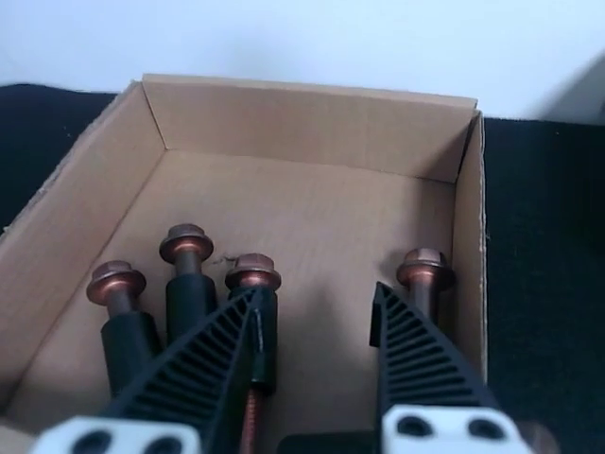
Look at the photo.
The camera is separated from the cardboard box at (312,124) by nineteen centimetres.
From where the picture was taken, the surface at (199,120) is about twenty centimetres away.
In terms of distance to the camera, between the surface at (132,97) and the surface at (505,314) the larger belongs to the surface at (132,97).
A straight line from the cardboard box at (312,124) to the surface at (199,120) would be six centimetres long.
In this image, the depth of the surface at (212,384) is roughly nine centimetres.
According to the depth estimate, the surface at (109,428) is seven centimetres from the camera.
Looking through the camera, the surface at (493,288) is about fifteen centimetres away.
